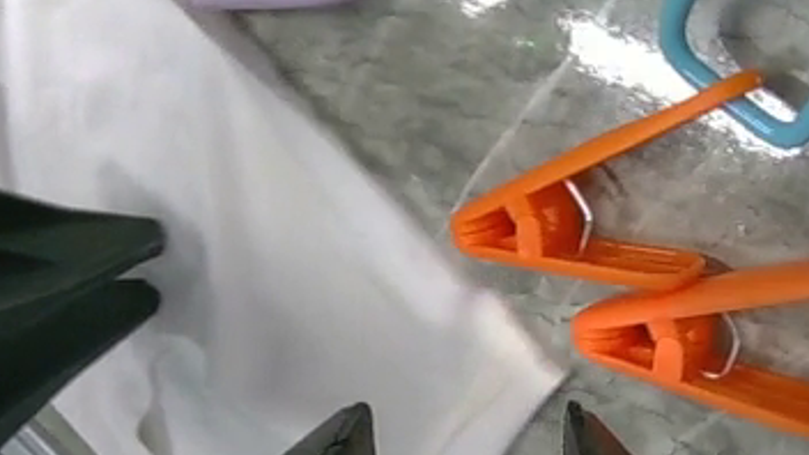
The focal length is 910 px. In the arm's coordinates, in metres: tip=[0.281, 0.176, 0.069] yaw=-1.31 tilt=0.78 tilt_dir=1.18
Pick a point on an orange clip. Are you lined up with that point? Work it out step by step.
Orange clip: pixel (532, 224)
Going straight down, the gripper lands at: (614, 330)
Gap right in the image: about -0.020 m
Gap up in the image: about 0.020 m
Image right, in the arm's axes = (cos(yaw), sin(yaw)) = (cos(-1.31), sin(-1.31)) = (0.258, -0.966)
Image up, in the arm's axes = (-sin(yaw), cos(yaw)) = (0.966, 0.258)
Move = gap right * image right + gap up * image up = -0.020 * (0.258, -0.966) + 0.020 * (0.966, 0.258) = (0.014, 0.024) m
New position = tip + move = (0.281, 0.176) + (0.014, 0.024) = (0.295, 0.200) m
Distance to move = sqrt(0.014^2 + 0.024^2) = 0.028 m
Lined up (within 0.02 m)? 0.028 >= 0.02, so no
